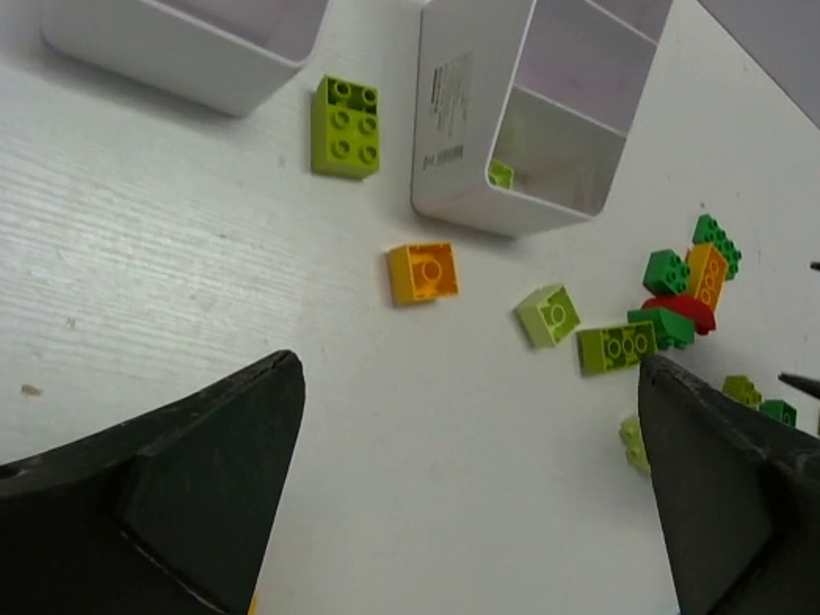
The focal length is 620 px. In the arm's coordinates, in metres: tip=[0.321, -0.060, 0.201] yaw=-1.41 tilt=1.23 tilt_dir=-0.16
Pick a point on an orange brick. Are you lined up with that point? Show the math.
Orange brick: pixel (709, 267)
Spot straight below the gripper: (215, 398)
Offset right in the picture ≈ 0.394 m
Offset up in the picture ≈ 0.128 m
Picture right, in the arm's axes = (cos(yaw), sin(yaw)) = (cos(-1.41), sin(-1.41)) = (0.160, -0.987)
Picture up, in the arm's axes = (-sin(yaw), cos(yaw)) = (0.987, 0.160)
Move = offset right × picture right + offset up × picture up = 0.394 × (0.160, -0.987) + 0.128 × (0.987, 0.160) = (0.189, -0.368) m
Goal = tip + move = (0.321, -0.060) + (0.189, -0.368) = (0.510, -0.428) m
Distance to move = √(0.189² + (-0.368)²) = 0.414 m
Lined up (within 0.02 m)? 0.414 ≥ 0.02, so no
